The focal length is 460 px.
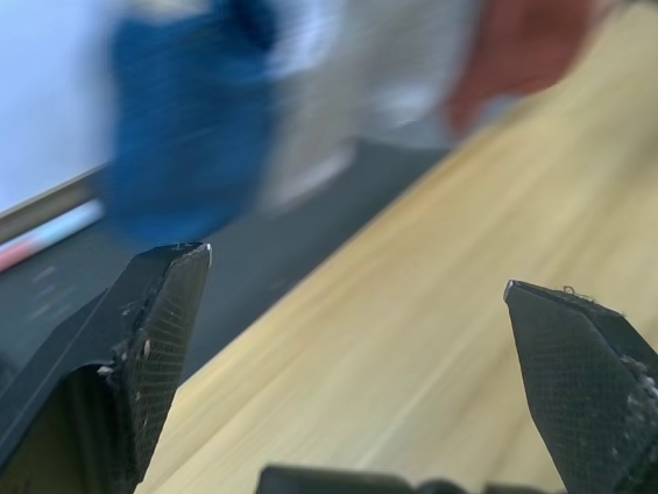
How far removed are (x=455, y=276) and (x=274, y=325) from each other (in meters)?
0.139

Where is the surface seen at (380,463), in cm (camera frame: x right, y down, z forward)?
(3.0, 12.9, 27.1)

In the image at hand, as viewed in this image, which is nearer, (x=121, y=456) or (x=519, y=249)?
(x=121, y=456)

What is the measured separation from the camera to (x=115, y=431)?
2.53 inches

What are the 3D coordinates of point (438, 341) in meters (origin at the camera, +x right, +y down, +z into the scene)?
(0.075, 0.065, 0.313)

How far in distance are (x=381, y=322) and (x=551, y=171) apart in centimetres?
20.8

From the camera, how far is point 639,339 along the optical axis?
7.3 centimetres

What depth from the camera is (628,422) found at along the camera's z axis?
6.6 centimetres

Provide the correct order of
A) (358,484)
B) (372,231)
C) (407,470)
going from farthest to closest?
1. (372,231)
2. (407,470)
3. (358,484)

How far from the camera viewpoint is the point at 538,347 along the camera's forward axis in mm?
93

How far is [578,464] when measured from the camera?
0.251 ft

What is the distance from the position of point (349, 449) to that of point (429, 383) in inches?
2.58

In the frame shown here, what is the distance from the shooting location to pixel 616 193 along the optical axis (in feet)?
1.242

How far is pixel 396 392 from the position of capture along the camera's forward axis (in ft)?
0.966

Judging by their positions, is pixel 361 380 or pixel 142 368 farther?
pixel 361 380

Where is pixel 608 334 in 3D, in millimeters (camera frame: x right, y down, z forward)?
(45, 14, 73)

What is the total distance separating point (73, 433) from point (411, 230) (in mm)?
328

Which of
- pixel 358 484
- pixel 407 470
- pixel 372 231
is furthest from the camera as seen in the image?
pixel 372 231

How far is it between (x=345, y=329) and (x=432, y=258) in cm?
8.9

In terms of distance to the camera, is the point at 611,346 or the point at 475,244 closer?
the point at 611,346

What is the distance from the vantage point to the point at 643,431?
2.49 inches

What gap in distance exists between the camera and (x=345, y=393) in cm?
29.6

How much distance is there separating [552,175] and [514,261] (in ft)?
0.332
